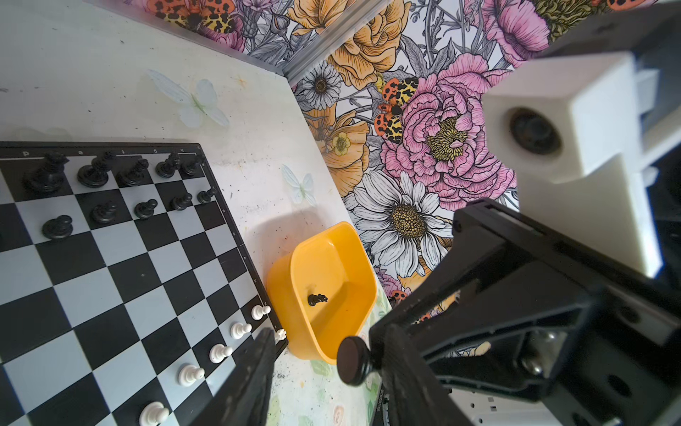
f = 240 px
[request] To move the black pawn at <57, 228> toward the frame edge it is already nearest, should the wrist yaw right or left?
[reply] right
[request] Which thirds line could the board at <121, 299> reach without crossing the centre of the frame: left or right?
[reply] left
